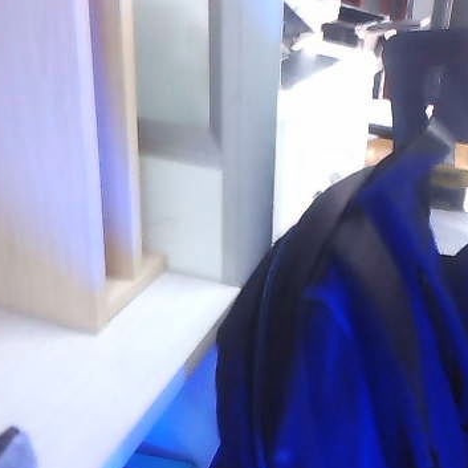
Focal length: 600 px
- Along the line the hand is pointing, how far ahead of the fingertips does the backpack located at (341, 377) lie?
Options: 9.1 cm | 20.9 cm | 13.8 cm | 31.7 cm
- 20.9 cm
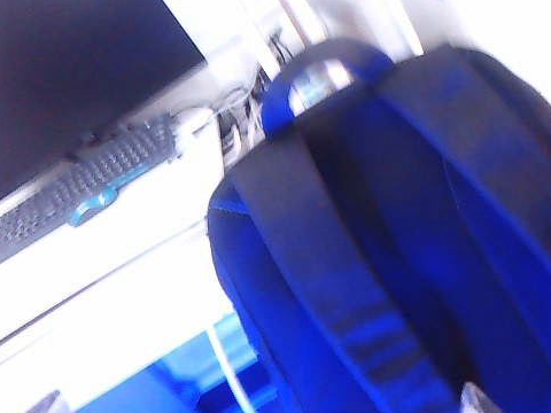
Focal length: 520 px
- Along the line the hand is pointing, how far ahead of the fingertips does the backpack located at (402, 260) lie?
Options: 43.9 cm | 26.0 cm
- 26.0 cm
